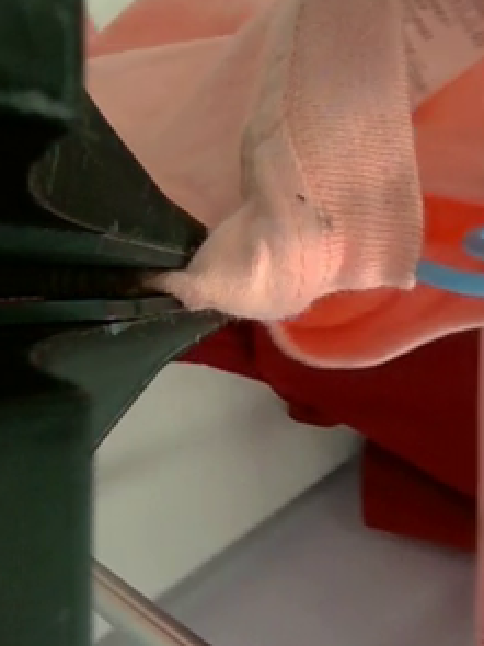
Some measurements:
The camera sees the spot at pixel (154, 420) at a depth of 66 cm.
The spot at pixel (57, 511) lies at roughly 3 cm from the camera.
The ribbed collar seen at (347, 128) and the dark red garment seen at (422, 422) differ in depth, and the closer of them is the ribbed collar.
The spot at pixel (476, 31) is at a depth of 14 cm.
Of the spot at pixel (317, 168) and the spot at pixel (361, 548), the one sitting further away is the spot at pixel (361, 548).
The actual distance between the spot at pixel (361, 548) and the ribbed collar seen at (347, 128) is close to 68 cm.
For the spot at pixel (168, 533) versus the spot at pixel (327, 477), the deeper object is the spot at pixel (327, 477).
